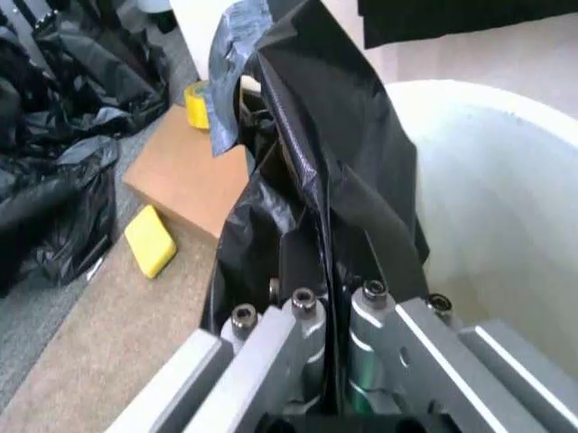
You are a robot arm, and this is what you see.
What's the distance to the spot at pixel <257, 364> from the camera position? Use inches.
Roughly 2.7 in
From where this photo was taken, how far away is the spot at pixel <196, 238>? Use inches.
Roughly 21.9 in
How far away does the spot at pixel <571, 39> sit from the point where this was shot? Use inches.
Roughly 12.6 in
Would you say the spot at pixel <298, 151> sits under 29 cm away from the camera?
Yes
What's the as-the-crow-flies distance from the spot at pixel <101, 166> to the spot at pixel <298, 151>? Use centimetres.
Roughly 76.2 cm
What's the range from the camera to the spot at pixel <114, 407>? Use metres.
Roughly 0.447 m
